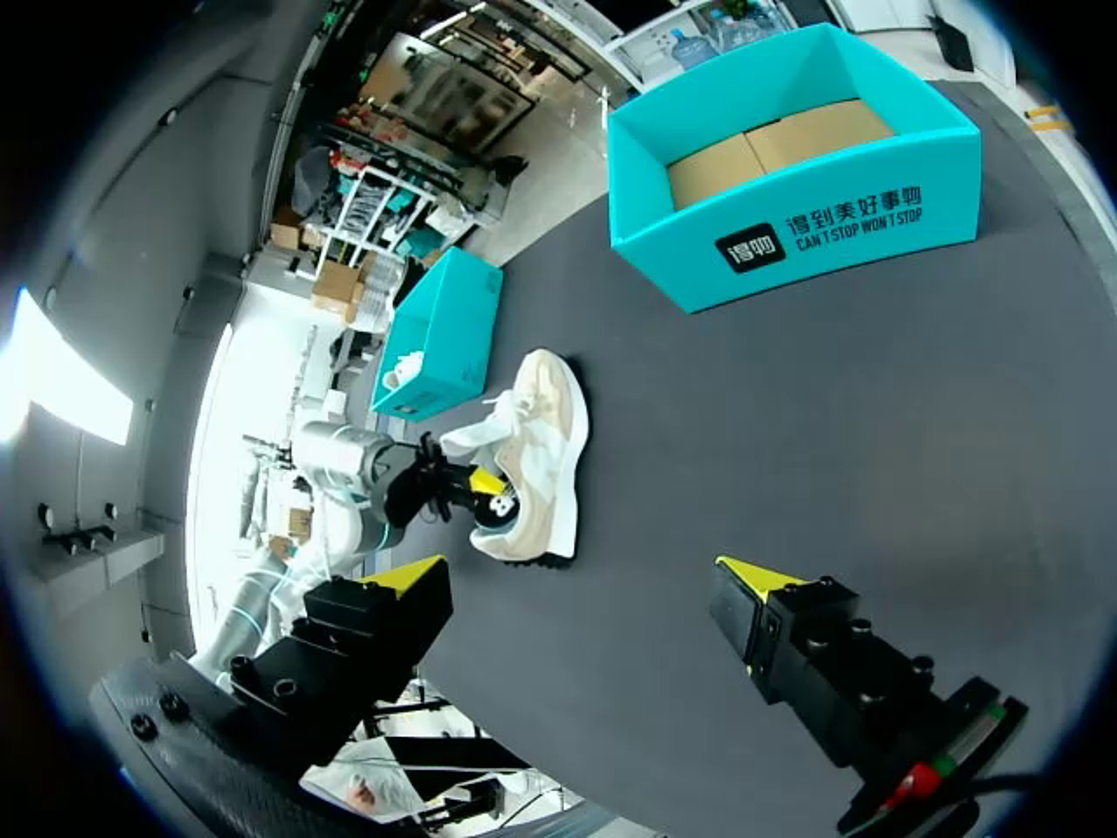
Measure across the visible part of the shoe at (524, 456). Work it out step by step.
Physical size ~ 20.8 cm
Edge pixels: (504, 393), (554, 552)
Size in pixels = sqrt((554 - 504)**2 + (552 - 393)**2) = 167 px
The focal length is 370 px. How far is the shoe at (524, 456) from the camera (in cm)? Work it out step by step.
Distance from the camera = focal length * physical size / size in pixels = 370 * 20.8 / 167 = 46.1 cm
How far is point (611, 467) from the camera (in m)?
0.43
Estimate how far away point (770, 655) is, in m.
0.06
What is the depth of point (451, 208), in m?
2.79
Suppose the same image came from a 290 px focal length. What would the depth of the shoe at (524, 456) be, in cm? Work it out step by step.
Distance from the camera = focal length * physical size / size in pixels = 290 * 20.8 / 167 = 36.1 cm
